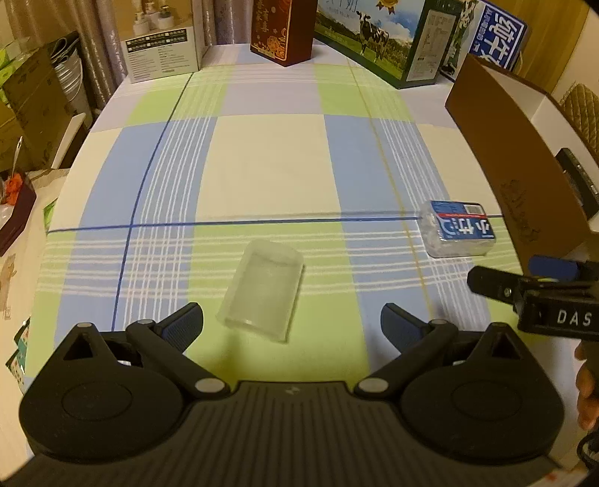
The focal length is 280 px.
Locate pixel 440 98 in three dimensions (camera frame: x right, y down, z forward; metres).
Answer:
(0.278, -0.263, 0.426)

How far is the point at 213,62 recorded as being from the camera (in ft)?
1.405

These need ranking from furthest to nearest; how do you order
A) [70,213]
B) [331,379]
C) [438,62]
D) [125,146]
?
1. [438,62]
2. [125,146]
3. [70,213]
4. [331,379]

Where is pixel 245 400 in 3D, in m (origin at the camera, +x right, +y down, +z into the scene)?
(-0.011, 0.037, 0.055)

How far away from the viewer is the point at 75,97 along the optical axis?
87.9 centimetres

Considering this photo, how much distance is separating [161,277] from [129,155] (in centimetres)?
18.1

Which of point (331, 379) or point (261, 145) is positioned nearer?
point (331, 379)

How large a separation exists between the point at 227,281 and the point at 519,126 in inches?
14.98

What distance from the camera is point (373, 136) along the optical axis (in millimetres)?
342

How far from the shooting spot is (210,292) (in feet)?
0.746

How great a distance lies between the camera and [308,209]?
0.277 metres

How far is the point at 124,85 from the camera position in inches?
15.27

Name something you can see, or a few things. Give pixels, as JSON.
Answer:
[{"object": "clear frosted plastic case", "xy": [262, 290]}]

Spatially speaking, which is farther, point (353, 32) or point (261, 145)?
point (353, 32)

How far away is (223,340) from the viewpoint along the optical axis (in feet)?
0.680

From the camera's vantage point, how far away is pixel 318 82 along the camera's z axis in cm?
40.4

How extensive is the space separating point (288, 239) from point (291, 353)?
10.3 centimetres

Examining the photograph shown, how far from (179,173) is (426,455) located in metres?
0.317
